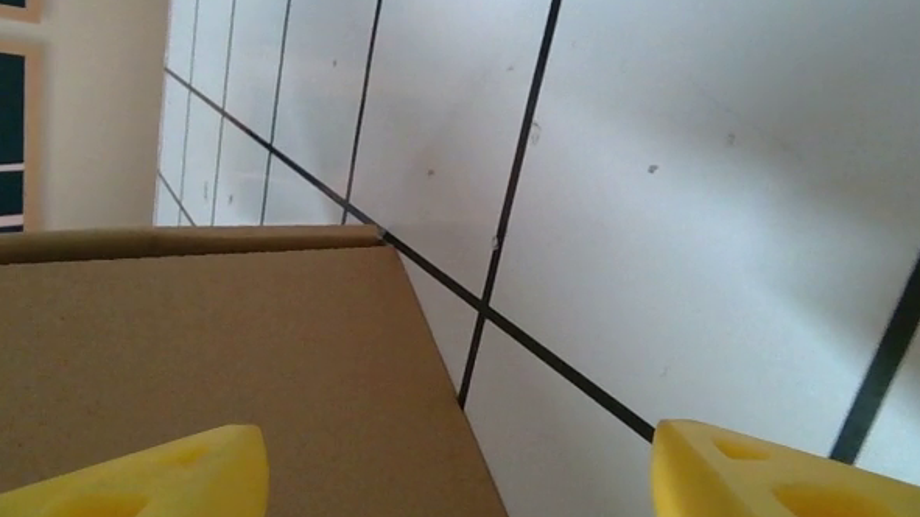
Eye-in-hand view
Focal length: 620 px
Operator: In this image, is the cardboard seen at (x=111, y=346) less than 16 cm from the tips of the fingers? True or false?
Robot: true
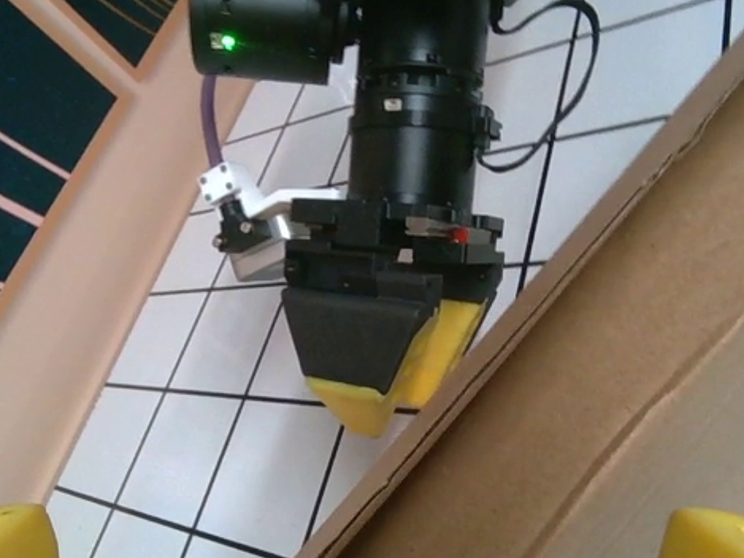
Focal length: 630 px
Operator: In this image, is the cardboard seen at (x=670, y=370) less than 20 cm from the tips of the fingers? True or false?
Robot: true
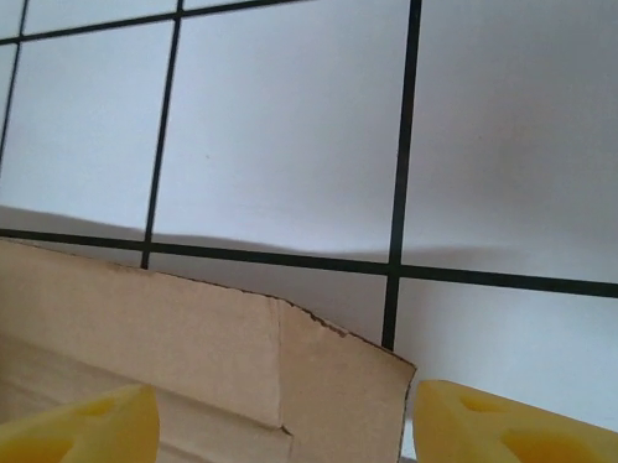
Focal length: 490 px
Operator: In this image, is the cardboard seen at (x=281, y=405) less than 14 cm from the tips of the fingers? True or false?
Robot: true
